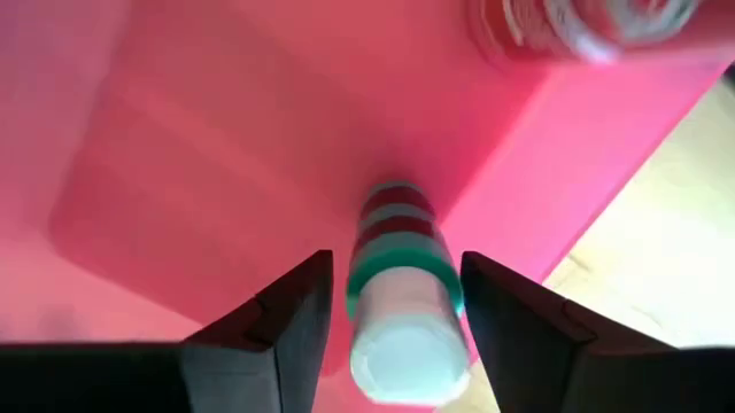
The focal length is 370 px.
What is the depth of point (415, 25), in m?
0.15
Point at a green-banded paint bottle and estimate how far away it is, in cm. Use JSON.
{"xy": [401, 310], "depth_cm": 7.6}
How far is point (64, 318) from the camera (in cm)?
19.7
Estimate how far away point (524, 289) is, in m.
0.08
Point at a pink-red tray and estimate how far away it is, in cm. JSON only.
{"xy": [230, 172], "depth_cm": 17.3}
